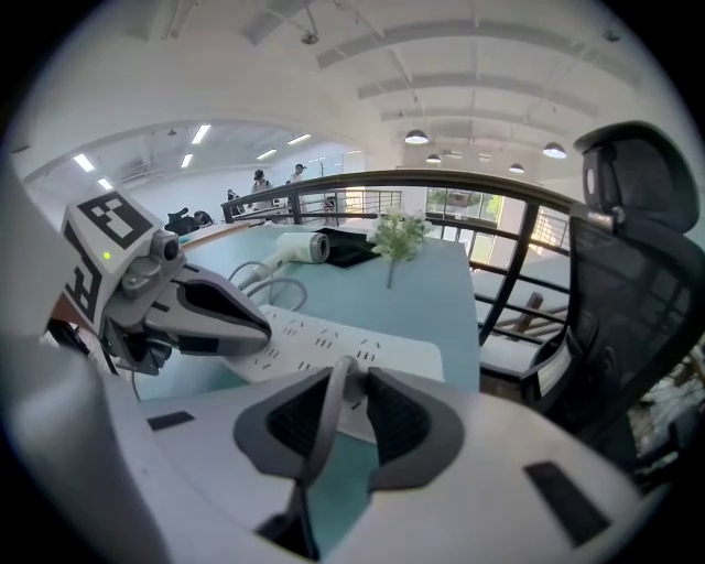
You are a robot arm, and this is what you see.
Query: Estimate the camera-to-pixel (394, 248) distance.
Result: 39.4 cm
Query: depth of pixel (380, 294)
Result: 27.8 cm
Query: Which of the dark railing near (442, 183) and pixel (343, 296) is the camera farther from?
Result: the dark railing near (442, 183)
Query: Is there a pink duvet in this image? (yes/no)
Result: no
